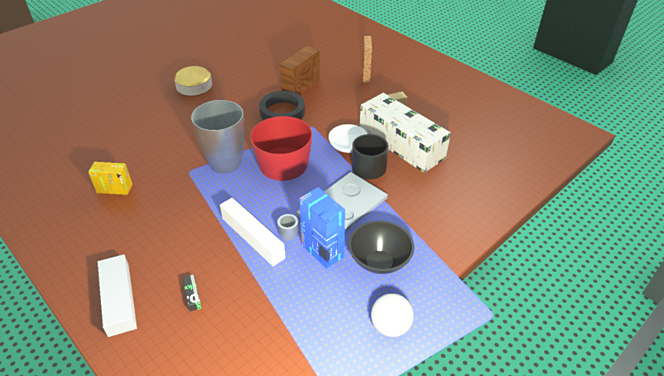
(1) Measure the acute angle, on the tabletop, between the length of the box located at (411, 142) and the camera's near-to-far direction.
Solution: 42°.
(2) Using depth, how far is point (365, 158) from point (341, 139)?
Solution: 13.4 centimetres.
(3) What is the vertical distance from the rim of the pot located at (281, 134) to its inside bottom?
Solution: 7.2 centimetres.
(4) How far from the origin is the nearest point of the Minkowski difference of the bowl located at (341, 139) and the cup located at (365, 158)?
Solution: 0.5 centimetres.
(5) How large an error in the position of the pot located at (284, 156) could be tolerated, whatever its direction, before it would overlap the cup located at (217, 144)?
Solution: 1.3 centimetres.
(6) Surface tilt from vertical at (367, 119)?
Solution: 0°.
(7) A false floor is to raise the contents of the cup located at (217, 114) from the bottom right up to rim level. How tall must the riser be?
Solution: 11.6 centimetres.
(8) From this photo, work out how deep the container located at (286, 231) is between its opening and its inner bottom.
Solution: 2.7 centimetres.
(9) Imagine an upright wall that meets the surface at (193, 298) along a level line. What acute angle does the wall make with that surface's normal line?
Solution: 1°.
